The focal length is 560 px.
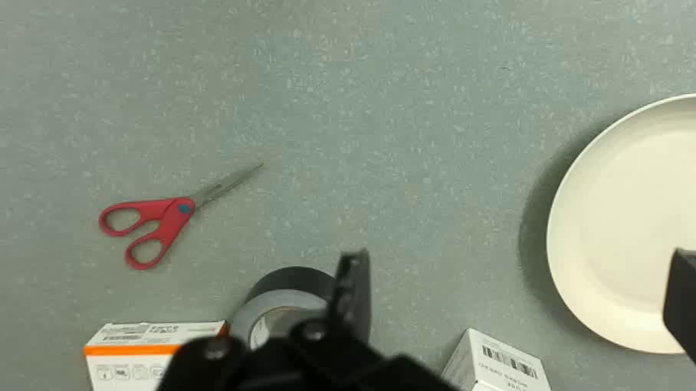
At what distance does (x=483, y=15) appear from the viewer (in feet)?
1.57

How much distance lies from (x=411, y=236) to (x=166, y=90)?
0.866 ft

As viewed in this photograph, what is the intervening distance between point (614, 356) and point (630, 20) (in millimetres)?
339

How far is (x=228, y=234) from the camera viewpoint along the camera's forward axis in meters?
0.57

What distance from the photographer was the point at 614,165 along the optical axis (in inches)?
19.64

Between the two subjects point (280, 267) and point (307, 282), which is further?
point (280, 267)

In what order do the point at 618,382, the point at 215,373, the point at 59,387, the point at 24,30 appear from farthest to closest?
1. the point at 59,387
2. the point at 618,382
3. the point at 24,30
4. the point at 215,373

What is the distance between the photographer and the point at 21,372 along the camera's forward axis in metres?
0.65

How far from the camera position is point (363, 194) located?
54.2 centimetres

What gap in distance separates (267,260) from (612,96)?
1.191 ft

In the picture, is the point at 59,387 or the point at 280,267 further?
the point at 59,387

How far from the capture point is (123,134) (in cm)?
55.1

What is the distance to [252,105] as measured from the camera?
0.53 meters

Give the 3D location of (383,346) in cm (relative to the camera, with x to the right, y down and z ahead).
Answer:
(3.8, 15.9, 58.9)

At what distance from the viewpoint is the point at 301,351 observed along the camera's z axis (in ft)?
0.36

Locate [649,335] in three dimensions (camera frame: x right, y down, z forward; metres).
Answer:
(0.300, 0.140, 0.530)

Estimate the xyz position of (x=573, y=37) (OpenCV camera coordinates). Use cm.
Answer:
(19.7, -13.9, 47.5)

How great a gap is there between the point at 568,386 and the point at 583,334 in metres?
0.07

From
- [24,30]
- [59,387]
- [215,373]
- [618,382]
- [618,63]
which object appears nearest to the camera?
[215,373]

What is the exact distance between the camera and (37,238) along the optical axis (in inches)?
23.46

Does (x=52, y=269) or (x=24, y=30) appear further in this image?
(x=52, y=269)

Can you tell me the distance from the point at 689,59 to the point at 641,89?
4.7 cm

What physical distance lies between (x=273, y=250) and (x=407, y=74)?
0.22 metres
